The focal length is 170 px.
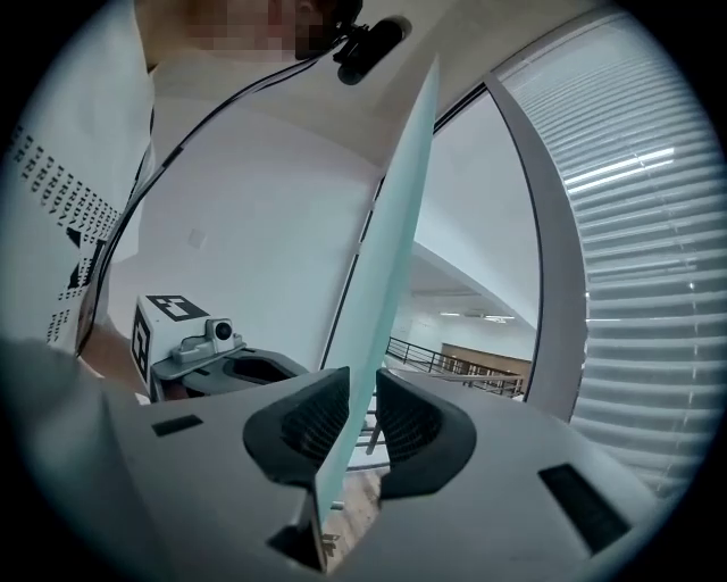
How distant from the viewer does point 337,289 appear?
1.04 m

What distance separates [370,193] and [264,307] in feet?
3.37

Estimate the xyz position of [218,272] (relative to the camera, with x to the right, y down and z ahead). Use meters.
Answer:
(-0.769, -0.089, 0.742)

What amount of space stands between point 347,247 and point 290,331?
0.61 metres

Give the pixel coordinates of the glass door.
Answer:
(401,216)

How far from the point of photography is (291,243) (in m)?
0.92

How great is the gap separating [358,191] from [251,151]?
76.9 cm

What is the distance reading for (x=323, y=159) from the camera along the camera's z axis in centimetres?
99.7

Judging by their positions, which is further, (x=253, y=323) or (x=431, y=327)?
(x=431, y=327)

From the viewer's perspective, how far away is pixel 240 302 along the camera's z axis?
0.79 m

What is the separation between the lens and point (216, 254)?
0.74 m

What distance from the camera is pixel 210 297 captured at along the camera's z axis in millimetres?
717

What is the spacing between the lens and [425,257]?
4.235 ft

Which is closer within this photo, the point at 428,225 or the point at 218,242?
the point at 218,242

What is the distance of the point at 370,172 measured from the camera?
1140mm

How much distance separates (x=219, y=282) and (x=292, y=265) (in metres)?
0.41

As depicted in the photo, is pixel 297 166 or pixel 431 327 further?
pixel 431 327

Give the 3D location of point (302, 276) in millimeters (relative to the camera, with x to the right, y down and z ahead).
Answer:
(-357, -71, 953)
